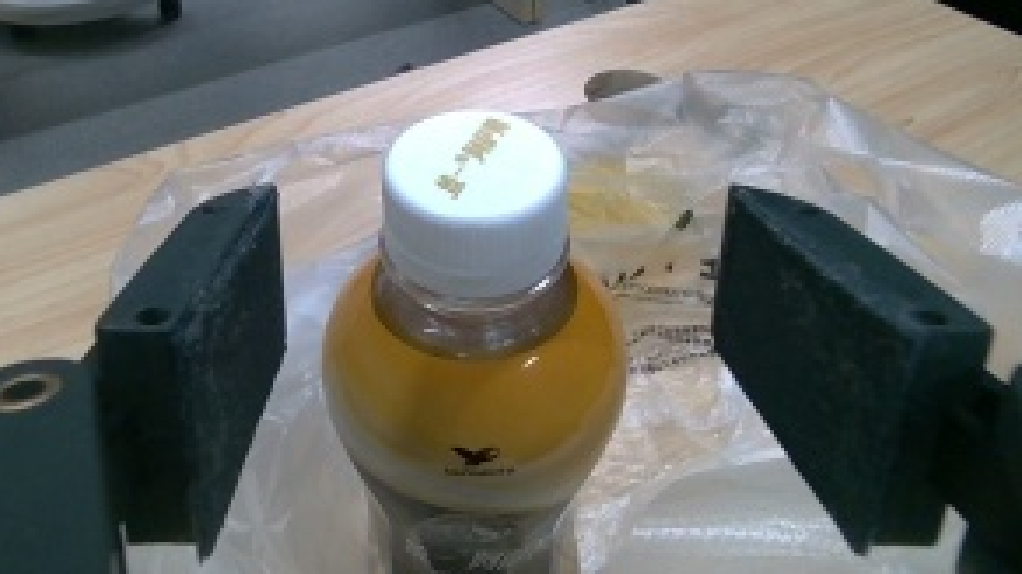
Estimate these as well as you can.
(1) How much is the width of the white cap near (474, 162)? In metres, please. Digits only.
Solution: 0.028
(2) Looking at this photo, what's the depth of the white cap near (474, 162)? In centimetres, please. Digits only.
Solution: 12.1
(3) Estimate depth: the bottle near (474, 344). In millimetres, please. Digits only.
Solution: 126
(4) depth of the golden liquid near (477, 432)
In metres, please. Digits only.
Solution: 0.126
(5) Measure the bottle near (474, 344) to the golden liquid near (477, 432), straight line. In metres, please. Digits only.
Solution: 0.015
